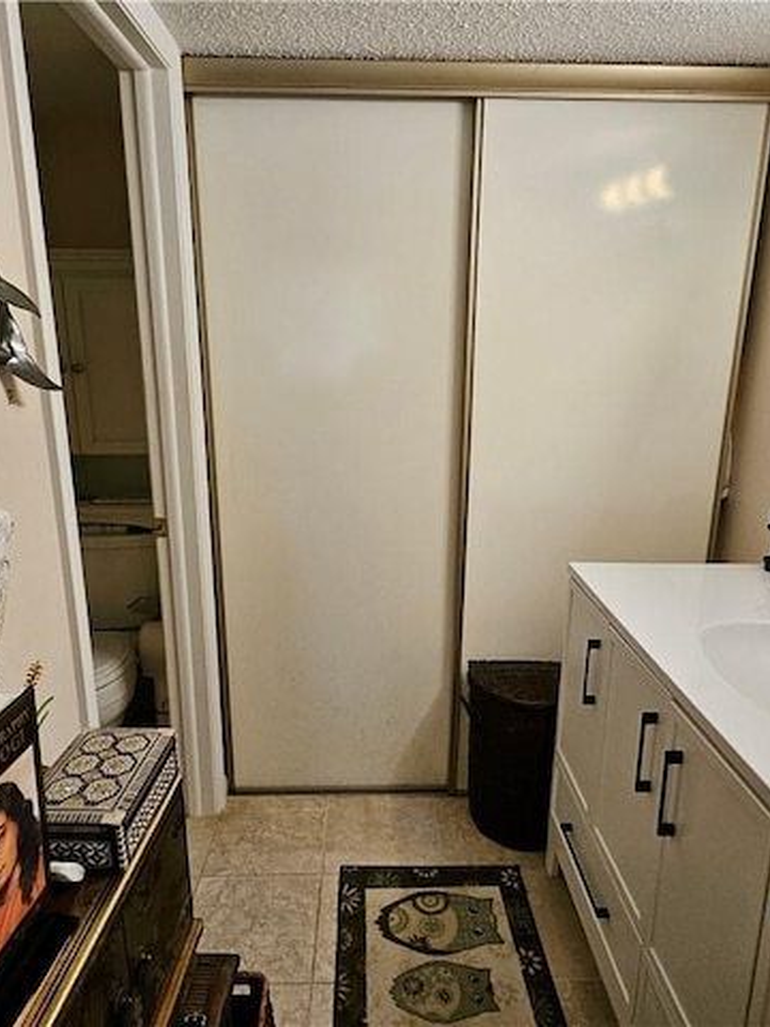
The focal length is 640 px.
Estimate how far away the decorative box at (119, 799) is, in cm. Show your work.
Edge pixels: (111, 728), (111, 872)
True size ≈ 18.5 cm
Apparent size = 872 - 728 = 144 px
Distance = focal length * true size / apparent size = 640 * 18.5 / 144 = 82.2 cm
